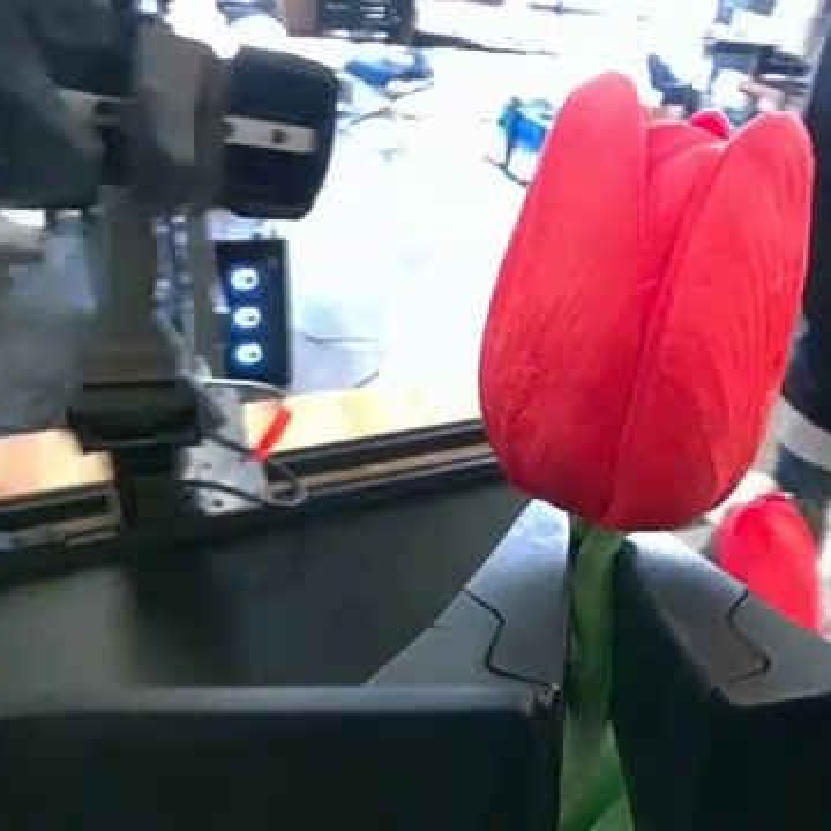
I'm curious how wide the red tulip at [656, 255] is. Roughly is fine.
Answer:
3 centimetres
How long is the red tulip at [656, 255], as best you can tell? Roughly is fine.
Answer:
5 centimetres
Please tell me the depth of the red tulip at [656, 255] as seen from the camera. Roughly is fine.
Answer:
8 centimetres
